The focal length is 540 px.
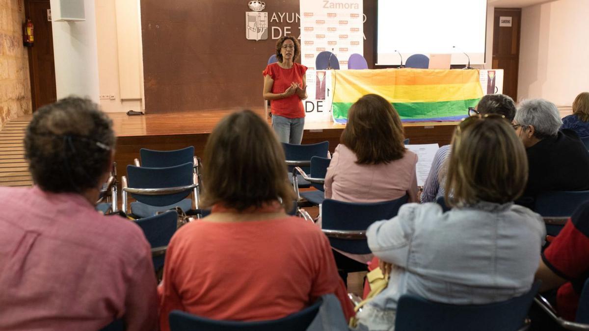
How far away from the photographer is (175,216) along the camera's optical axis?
7.57 feet

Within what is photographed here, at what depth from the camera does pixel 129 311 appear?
1391 mm

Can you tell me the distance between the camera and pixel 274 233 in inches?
55.4

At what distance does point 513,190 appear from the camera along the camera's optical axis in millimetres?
1477

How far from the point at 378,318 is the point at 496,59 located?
12970 mm

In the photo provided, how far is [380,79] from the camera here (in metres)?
7.25

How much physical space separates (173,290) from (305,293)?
14.0 inches

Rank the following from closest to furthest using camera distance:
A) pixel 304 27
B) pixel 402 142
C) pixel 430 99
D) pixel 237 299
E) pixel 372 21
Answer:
1. pixel 237 299
2. pixel 402 142
3. pixel 430 99
4. pixel 304 27
5. pixel 372 21

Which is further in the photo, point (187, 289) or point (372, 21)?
point (372, 21)

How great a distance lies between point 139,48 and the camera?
388 inches

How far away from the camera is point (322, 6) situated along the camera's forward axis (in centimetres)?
949

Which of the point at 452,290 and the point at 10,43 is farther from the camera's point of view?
the point at 10,43

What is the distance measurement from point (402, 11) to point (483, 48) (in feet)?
5.93

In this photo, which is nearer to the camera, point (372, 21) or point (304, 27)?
point (304, 27)

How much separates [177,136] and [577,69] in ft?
31.1

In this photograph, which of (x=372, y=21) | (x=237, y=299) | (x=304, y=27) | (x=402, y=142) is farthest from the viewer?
(x=372, y=21)

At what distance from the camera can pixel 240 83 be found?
10.6 meters

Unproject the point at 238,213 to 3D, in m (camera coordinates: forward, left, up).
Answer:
(1.45, 0.15, -0.13)

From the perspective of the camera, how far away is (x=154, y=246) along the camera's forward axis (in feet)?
7.45

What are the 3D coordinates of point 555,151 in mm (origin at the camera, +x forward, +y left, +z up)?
(2705, -1314, 72)

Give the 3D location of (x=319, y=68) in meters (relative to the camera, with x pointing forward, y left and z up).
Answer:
(8.84, -0.42, 1.60)

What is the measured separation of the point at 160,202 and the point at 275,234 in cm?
260

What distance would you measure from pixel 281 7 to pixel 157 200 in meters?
7.52
